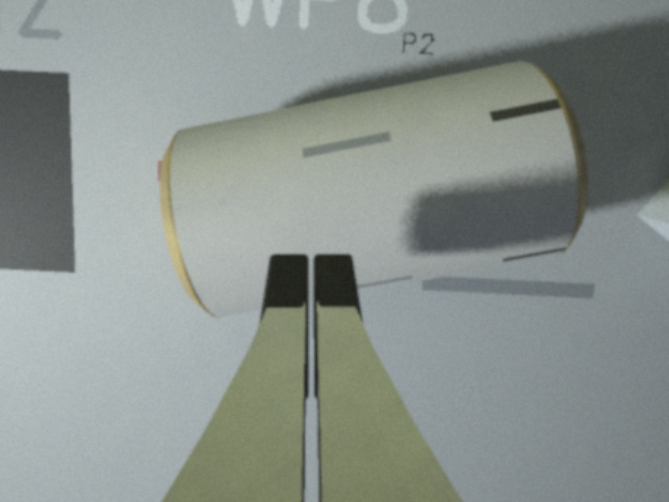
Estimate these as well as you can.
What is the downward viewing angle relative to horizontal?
roughly 76°
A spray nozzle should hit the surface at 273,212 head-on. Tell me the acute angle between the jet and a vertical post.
roughly 5°
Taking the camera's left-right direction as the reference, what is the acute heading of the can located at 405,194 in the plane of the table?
roughly 11°
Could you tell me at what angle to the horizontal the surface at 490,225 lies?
roughly 22°
